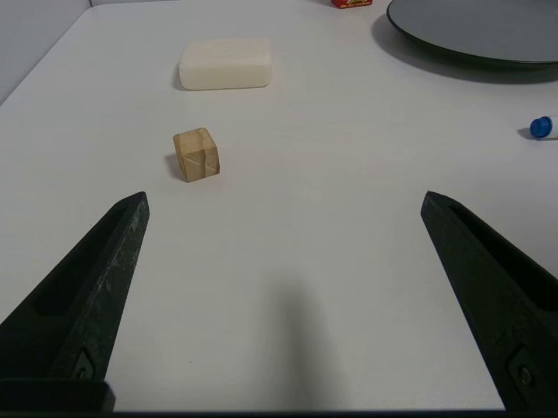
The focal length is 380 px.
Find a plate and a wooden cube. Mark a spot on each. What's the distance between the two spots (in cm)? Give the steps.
Plate: at (524, 32), depth ≈ 39.4 cm
Wooden cube: at (196, 148), depth ≈ 25.3 cm
Difference in the image plane ≈ 35.8 cm
Depth difference = 39.4 - 25.3 = 14.1 cm
Straight-line distance = sqrt(difference in the image plane^2 + depth difference^2) = sqrt(35.8^2 + 14.1^2) = 38.5 cm
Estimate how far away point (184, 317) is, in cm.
19.6
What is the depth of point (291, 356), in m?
0.179
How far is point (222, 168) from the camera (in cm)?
27.6
